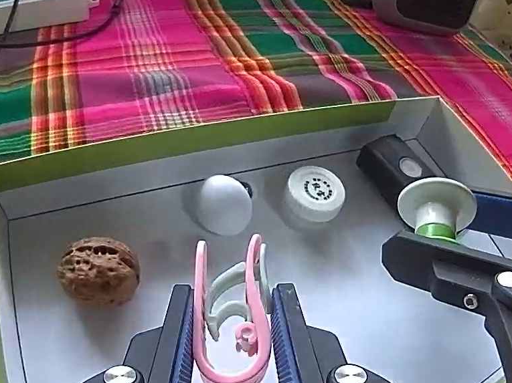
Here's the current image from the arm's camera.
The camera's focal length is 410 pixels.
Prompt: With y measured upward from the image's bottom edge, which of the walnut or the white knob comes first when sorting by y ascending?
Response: The walnut.

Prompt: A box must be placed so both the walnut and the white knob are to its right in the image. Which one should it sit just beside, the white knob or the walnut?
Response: The walnut.

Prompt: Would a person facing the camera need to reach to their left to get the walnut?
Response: No.

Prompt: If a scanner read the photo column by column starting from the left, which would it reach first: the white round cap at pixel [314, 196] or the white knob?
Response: The white knob.

